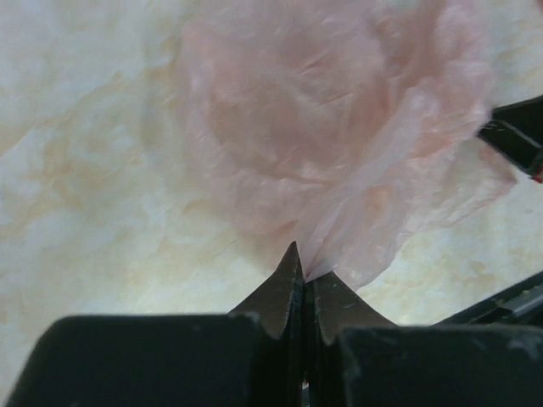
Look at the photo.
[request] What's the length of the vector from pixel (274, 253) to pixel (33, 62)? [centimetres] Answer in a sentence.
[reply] It comes to 19.7 cm.
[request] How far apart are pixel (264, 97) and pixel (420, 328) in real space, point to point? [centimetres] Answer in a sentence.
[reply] That's roughly 25.8 cm.
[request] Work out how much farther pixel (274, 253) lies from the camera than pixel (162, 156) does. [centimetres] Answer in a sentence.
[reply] My estimate is 4.0 cm.
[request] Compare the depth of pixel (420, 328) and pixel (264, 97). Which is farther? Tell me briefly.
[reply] Looks like pixel (264, 97).
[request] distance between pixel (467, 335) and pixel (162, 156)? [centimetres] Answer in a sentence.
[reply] They're about 24.5 cm apart.
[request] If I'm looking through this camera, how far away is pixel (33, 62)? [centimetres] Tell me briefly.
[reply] 22.2 cm or so.
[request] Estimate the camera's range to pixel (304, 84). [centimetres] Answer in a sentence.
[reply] The depth is 28.1 cm.
